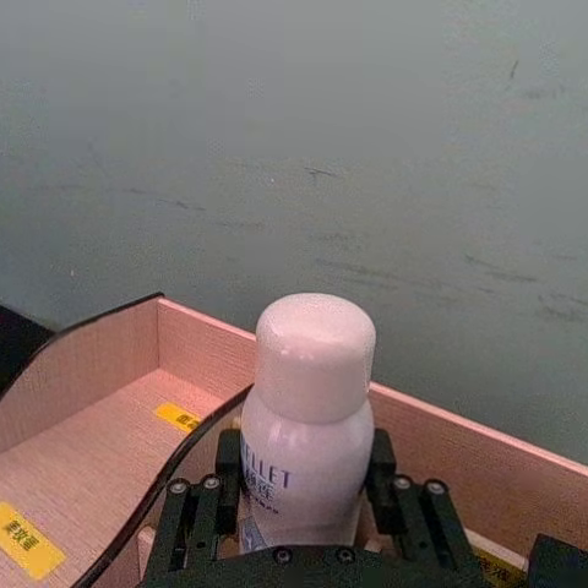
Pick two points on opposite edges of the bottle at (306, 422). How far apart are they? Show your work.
True size ≈ 3.9 cm
Opposite edges: (241, 422), (374, 423)
Size in the image = √((374 - 241)² + (423 - 422)²) = 133 px
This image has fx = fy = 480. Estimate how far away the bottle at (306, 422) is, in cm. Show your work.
Distance from the camera = focal length × true size / size in the image = 480 × 3.9 / 133 = 14.1 cm
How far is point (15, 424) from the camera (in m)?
0.257
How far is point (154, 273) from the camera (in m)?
0.432
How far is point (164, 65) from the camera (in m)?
0.353
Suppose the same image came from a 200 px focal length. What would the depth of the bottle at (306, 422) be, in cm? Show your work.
Distance from the camera = focal length × true size / size in the image = 200 × 3.9 / 133 = 5.9 cm
